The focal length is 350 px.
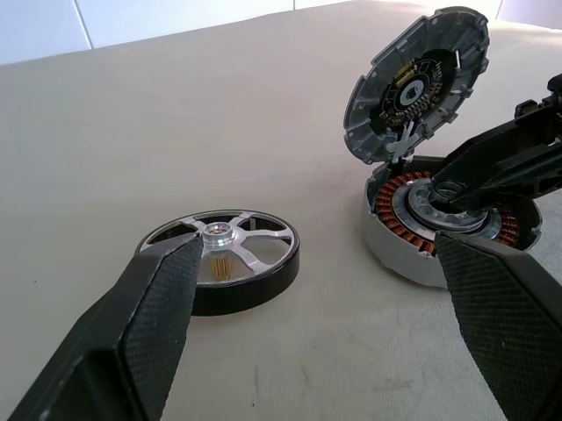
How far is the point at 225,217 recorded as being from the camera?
0.673ft

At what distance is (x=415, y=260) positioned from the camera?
17.8 centimetres

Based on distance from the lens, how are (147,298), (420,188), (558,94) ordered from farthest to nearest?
(420,188), (558,94), (147,298)

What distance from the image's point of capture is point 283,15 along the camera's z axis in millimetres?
689

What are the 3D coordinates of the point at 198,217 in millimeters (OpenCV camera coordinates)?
(-48, 3, 195)

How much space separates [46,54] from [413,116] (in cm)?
56.6

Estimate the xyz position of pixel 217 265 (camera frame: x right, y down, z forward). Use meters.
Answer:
(-0.033, 0.027, 0.174)

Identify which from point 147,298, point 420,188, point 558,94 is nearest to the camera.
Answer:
point 147,298

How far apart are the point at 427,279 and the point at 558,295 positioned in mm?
123

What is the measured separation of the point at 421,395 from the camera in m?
0.145

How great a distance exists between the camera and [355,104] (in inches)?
6.60

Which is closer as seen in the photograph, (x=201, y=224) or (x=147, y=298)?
(x=147, y=298)

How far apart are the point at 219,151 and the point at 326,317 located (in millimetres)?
178

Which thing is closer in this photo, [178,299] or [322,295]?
[178,299]

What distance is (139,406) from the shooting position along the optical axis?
6.2 cm

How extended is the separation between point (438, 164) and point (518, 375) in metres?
0.178

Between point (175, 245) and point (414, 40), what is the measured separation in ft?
0.458

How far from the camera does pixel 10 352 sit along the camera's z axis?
0.160 m

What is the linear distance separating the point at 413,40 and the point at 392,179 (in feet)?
0.289

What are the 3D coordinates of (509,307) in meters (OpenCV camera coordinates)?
(0.046, 0.020, 0.069)

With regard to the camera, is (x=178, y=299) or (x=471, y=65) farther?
(x=471, y=65)

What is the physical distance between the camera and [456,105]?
0.206 meters

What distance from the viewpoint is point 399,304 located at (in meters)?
0.179
